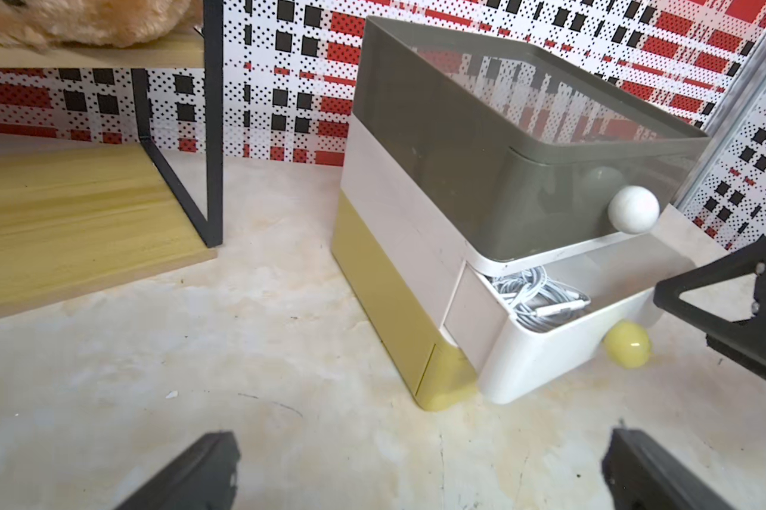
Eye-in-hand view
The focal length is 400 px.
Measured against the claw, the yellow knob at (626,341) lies right.
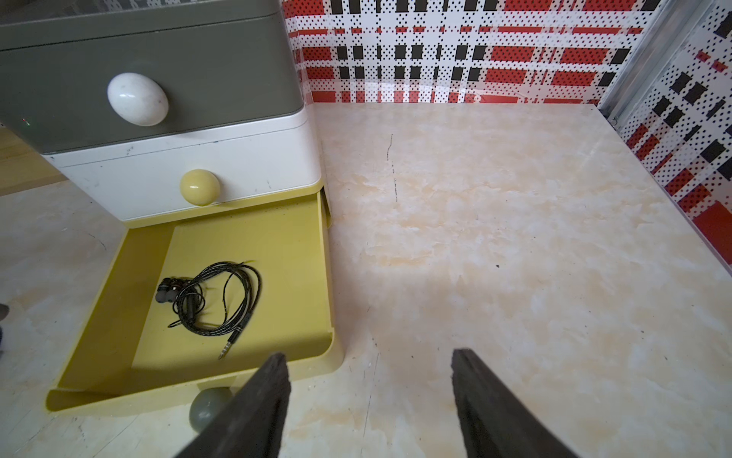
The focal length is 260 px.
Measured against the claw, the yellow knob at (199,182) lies left.
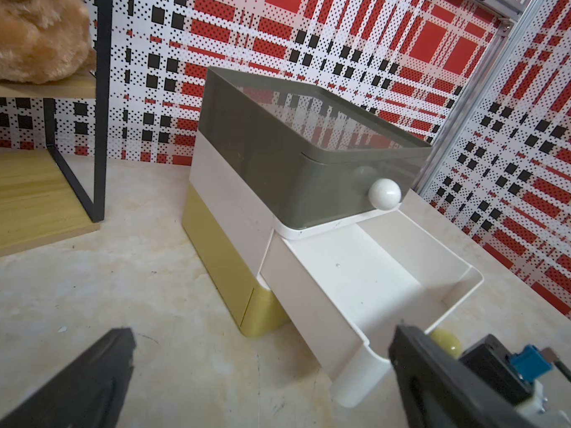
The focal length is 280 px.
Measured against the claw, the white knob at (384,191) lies right.
